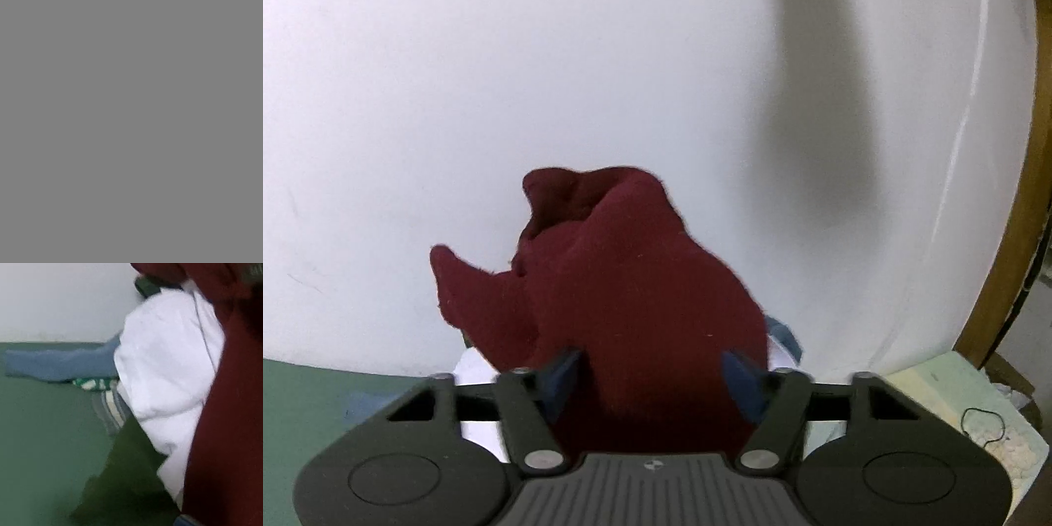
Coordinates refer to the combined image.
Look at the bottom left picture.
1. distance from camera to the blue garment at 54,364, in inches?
17.8
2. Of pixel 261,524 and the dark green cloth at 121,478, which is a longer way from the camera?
dark green cloth at 121,478
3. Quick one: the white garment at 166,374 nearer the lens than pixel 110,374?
yes
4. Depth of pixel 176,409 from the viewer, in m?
0.348
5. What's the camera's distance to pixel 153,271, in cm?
37.2
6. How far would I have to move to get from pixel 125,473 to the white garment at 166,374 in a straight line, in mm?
122
